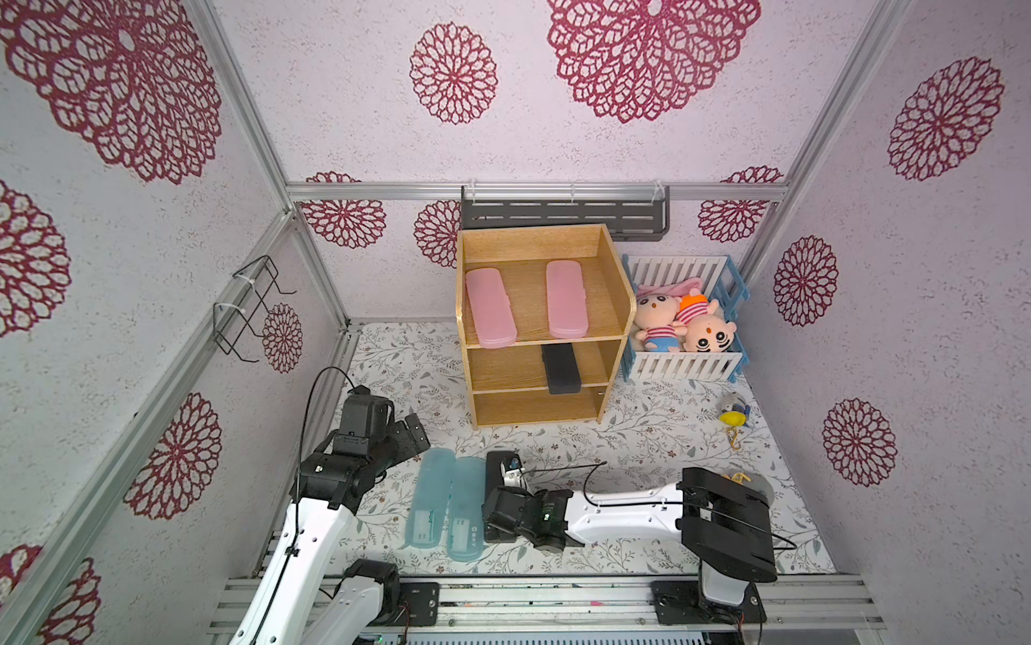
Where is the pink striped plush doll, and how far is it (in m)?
(656, 305), 1.049 m
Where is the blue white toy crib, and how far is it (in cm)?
(691, 319), 106.5 cm
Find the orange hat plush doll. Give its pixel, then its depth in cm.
(700, 327), 104.4 cm
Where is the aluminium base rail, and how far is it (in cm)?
(574, 603), 77.0 cm
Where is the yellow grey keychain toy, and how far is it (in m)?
(735, 416), 0.970 m
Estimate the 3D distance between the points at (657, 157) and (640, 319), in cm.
38.8
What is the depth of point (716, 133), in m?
0.874
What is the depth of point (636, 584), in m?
0.790
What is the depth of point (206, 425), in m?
0.736
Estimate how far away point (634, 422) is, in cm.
101.3
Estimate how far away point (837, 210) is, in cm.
83.7
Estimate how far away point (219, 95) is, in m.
0.763
